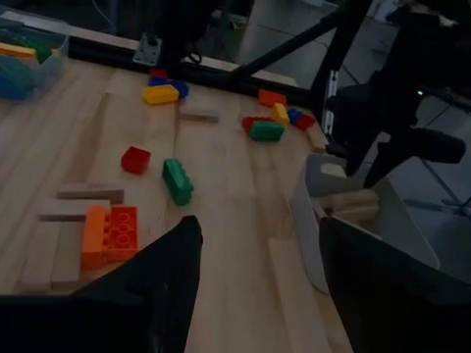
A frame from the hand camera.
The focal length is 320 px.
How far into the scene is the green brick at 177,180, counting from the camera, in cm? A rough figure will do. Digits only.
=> 43
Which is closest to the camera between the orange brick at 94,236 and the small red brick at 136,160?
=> orange brick
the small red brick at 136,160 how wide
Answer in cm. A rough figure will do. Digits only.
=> 4
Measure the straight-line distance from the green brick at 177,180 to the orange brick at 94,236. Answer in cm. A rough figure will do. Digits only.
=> 13
